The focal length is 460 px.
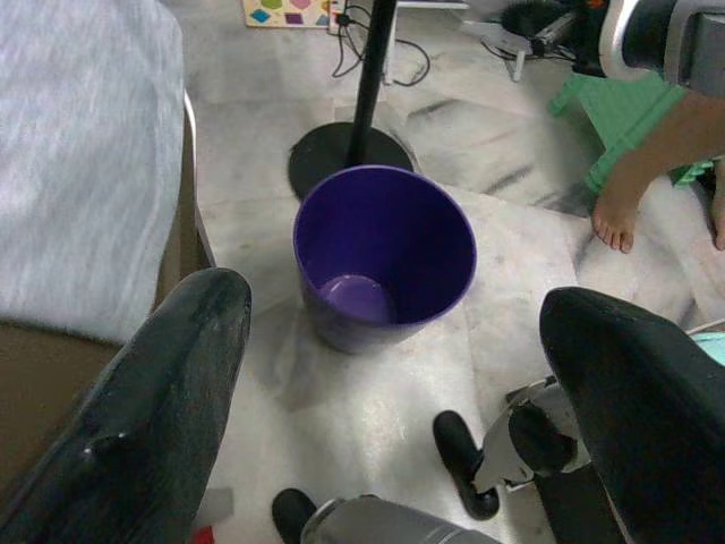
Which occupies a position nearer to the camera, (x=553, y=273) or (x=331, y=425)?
(x=331, y=425)

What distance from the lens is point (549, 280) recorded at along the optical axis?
40.61 inches

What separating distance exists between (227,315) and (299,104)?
107.8cm

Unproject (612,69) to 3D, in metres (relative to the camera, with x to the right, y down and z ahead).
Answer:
(0.170, -0.141, 0.321)

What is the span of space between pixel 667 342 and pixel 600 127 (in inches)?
48.77

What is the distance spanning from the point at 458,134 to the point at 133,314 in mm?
1058

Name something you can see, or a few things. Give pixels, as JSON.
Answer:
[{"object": "bin", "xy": [385, 255]}]

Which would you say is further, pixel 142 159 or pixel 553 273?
pixel 553 273

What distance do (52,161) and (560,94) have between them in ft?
4.27

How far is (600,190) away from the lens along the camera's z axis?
45.54 inches

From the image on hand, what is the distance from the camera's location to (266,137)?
1.02 metres

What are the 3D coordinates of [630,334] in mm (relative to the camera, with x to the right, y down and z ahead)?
(42, 10, 74)

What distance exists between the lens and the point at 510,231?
1.06m

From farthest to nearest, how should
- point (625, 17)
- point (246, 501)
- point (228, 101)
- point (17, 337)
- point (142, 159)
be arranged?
point (228, 101) > point (246, 501) > point (625, 17) > point (142, 159) > point (17, 337)

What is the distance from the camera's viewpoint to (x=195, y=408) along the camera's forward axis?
0.07 metres

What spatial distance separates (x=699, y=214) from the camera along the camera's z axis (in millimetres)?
1236

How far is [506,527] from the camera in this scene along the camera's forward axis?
2.603 feet

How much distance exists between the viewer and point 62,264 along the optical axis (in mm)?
170
